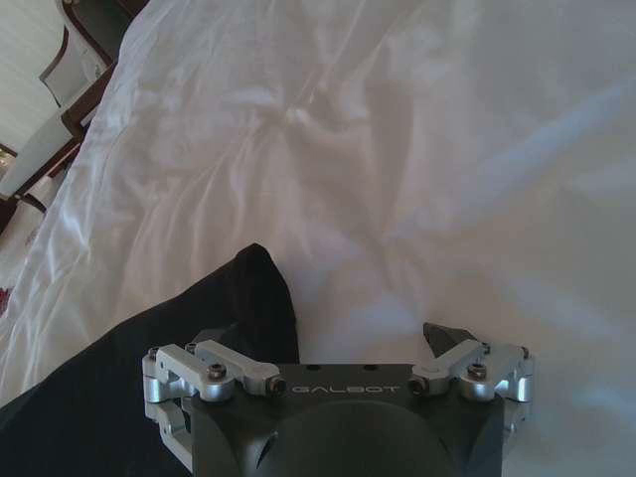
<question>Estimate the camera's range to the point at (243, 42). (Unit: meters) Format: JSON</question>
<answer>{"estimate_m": 0.566}</answer>
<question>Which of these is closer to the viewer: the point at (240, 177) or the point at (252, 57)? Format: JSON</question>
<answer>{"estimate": "point at (240, 177)"}</answer>
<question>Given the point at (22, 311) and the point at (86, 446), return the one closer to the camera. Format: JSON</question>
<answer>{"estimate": "point at (86, 446)"}</answer>
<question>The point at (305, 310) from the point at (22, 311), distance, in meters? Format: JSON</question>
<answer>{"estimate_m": 0.532}</answer>
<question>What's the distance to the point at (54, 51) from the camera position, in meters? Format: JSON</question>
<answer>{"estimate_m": 3.230}</answer>
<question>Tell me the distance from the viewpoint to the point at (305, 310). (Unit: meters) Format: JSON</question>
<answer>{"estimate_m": 0.256}</answer>
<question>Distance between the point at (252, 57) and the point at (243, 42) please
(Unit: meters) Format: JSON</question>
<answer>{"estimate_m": 0.066}</answer>
